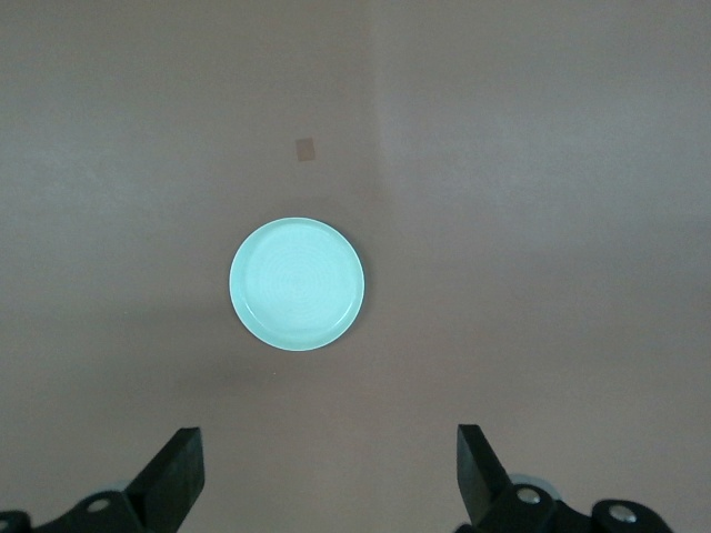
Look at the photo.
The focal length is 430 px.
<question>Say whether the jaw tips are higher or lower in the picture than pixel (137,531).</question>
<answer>Higher</answer>
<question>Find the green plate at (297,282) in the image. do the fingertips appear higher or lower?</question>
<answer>Lower</answer>
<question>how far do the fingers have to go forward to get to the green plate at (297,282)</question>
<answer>440 millimeters</answer>
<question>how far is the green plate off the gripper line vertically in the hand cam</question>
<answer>Up 8 millimeters</answer>
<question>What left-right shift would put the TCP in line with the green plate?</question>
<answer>Left 77 millimeters</answer>
